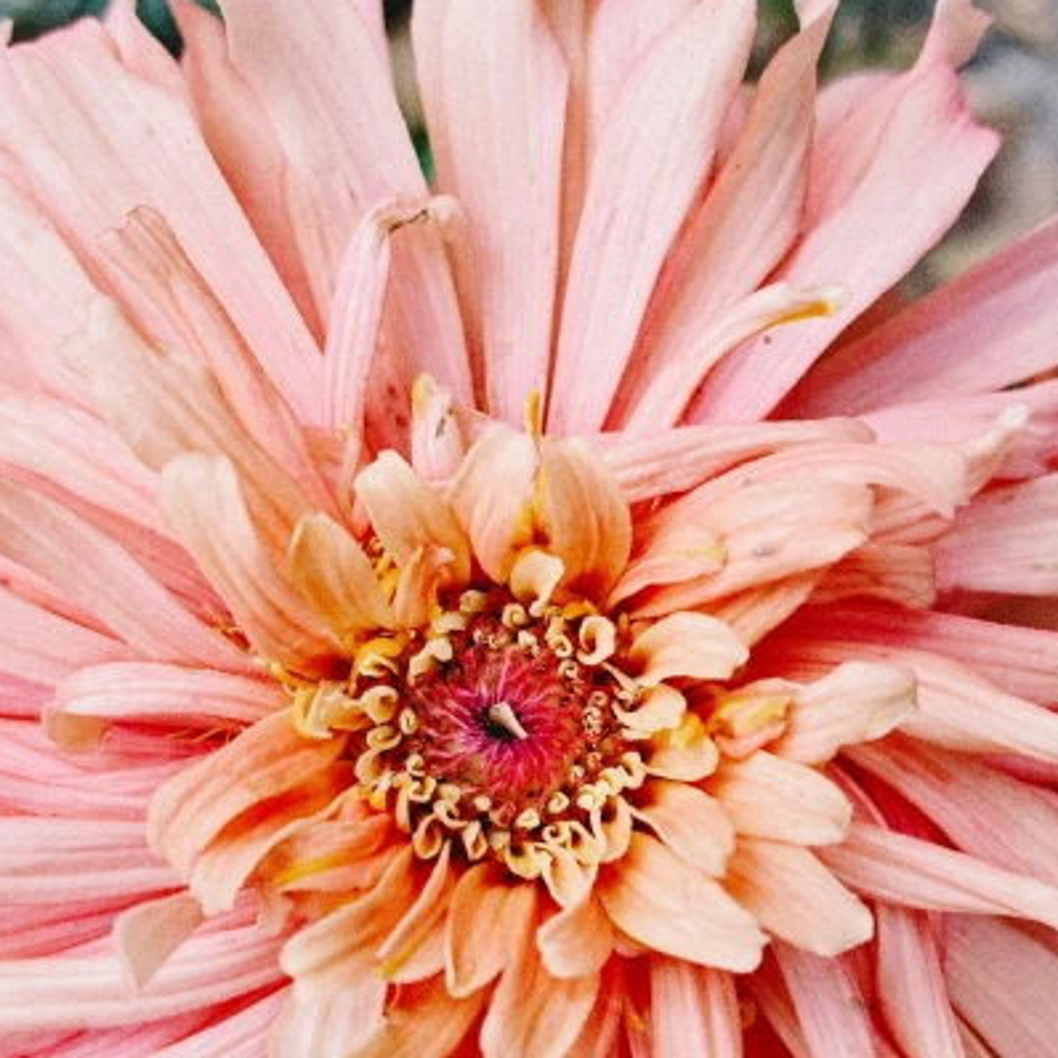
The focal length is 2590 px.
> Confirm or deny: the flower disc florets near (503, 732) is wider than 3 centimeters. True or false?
false
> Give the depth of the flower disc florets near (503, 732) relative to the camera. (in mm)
175
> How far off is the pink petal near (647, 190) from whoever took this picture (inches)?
6.7
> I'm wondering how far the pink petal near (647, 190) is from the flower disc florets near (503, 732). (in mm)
37
